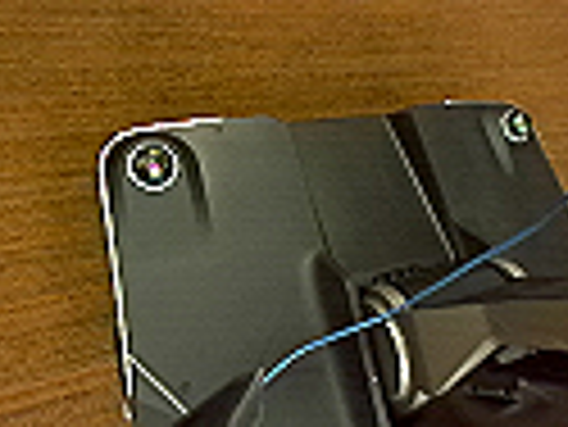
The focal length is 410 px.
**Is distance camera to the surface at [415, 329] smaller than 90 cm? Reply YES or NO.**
YES.

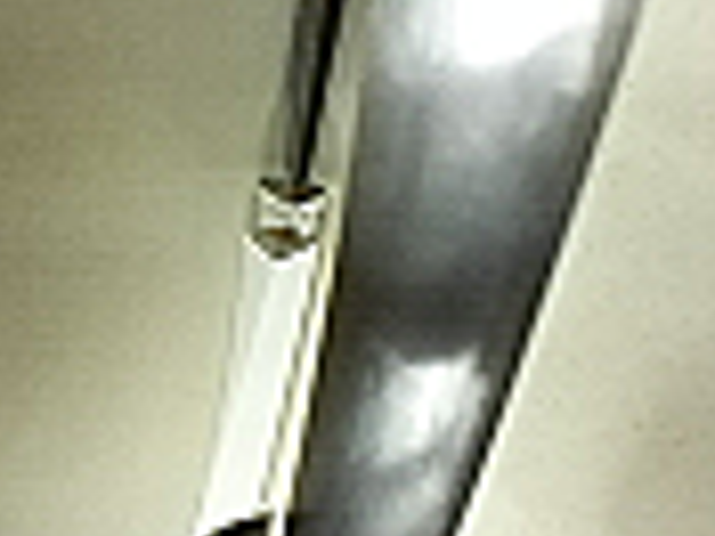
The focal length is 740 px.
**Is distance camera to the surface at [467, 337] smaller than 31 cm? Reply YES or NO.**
YES.

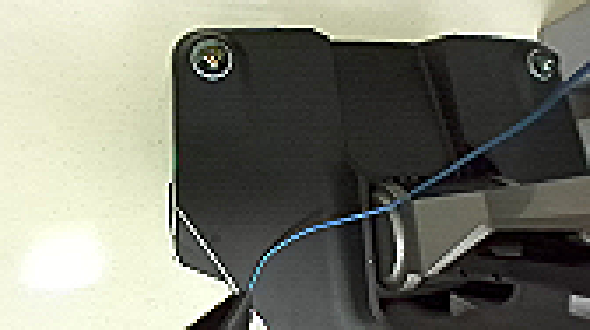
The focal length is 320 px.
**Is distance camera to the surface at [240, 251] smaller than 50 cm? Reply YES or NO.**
YES.

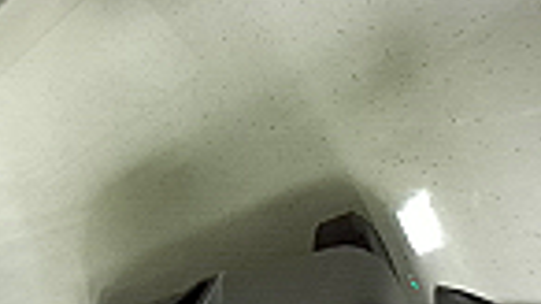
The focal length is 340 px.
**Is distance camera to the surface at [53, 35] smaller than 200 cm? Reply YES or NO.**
YES.

